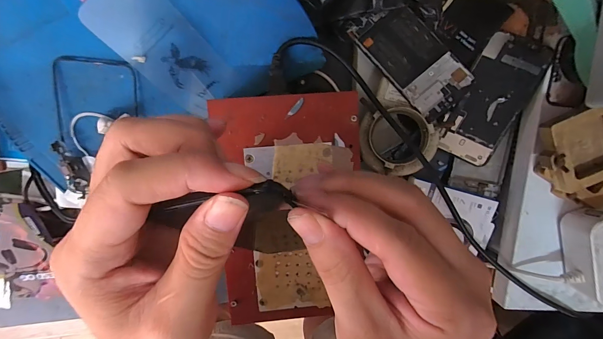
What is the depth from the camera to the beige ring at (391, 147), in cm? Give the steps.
Edges: (359, 139), (439, 139)
Real size across the view ~ 9.5 cm
Size in the image = 439 - 359 = 80 px
Focal length ~ 300 px
Distance = focal length * real size / size in the image = 300 * 9.5 / 80 = 35.6 cm
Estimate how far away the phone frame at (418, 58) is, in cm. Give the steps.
Edges: (370, 15), (453, 106)
Real size across the view ~ 14.5 cm
Size in the image = sqrt((453 - 370)**2 + (106 - 15)**2) = 123 px
Distance = focal length * real size / size in the image = 300 * 14.5 / 123 = 35.4 cm
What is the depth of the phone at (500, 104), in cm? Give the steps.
Edges: (526, 37), (462, 159)
Real size across the view ~ 16.3 cm
Size in the image = sqrt((526 - 462)**2 + (159 - 37)**2) = 138 px
Distance = focal length * real size / size in the image = 300 * 16.3 / 138 = 35.4 cm
